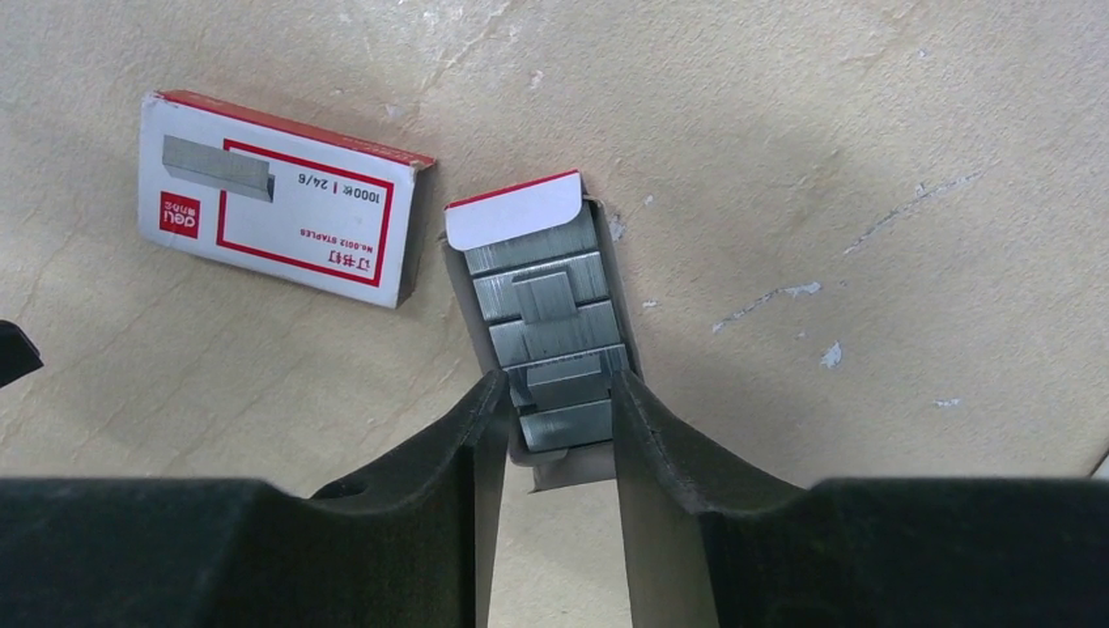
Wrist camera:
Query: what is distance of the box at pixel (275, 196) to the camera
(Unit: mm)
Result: Approximately 139mm.
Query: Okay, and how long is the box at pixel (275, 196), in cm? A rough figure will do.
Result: Approximately 7cm.
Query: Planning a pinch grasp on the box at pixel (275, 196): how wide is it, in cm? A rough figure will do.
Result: Approximately 4cm.
